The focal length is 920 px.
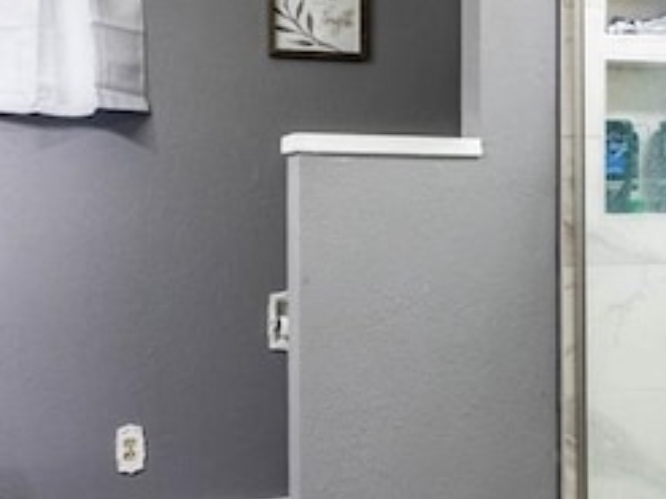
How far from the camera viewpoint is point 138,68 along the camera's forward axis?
8.98 ft

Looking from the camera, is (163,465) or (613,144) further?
(163,465)

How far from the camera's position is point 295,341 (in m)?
1.97

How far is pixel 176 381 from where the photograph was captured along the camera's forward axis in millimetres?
2863

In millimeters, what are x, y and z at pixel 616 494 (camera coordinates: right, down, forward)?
(609, 524, 1954)

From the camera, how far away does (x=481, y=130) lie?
2.02m

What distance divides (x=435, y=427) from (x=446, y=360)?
15 cm

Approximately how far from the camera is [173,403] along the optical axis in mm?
2860

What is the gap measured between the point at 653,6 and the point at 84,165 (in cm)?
170

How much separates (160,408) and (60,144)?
2.74ft

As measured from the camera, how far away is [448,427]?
6.66 ft

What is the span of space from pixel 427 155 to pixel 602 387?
25.0 inches

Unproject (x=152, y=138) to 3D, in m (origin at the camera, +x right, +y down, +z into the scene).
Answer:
(-0.53, -0.33, 2.82)

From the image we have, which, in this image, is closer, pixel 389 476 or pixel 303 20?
pixel 389 476

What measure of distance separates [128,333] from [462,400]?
46.9 inches

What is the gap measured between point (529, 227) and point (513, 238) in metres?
0.05

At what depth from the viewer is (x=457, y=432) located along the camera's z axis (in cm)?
204

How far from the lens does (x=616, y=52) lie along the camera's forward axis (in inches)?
74.8

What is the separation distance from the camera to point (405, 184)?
1.99 meters

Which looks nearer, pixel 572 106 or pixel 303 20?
pixel 572 106

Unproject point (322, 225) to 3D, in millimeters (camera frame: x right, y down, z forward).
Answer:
(-18, -52, 1935)
